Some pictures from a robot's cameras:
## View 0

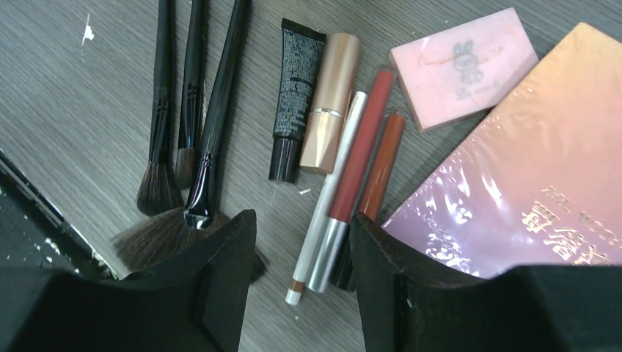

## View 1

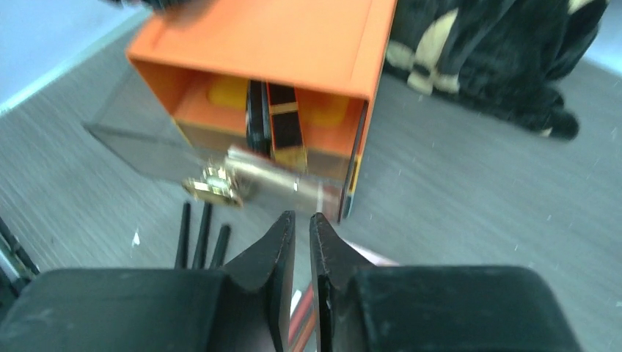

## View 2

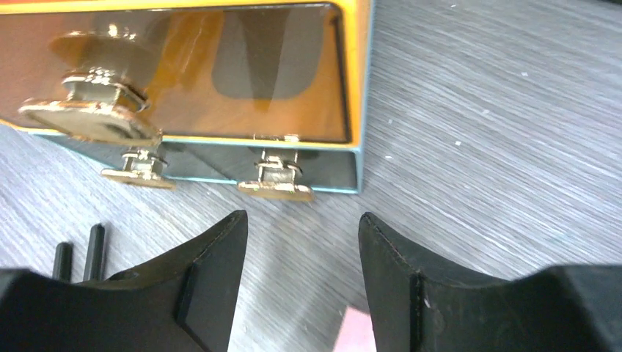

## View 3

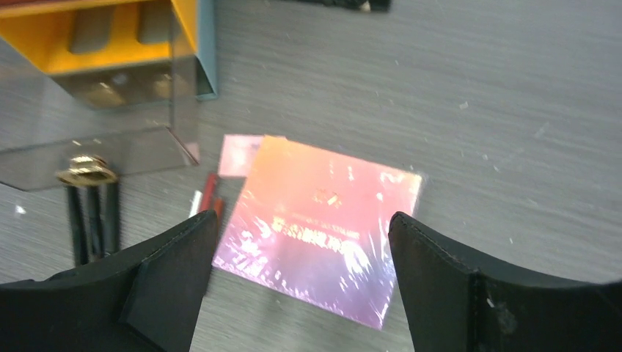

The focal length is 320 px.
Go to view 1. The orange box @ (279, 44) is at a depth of 20 cm.
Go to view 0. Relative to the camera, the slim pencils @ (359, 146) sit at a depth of 18 cm.
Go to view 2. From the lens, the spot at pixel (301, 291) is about 18 cm away.
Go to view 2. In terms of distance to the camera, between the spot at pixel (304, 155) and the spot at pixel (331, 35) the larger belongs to the spot at pixel (304, 155).
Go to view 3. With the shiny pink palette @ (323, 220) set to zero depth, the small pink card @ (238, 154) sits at 5 cm.
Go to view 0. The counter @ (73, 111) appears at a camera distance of 21 cm.
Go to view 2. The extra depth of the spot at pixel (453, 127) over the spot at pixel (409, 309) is 12 cm.
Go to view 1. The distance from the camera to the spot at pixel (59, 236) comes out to 38 cm.
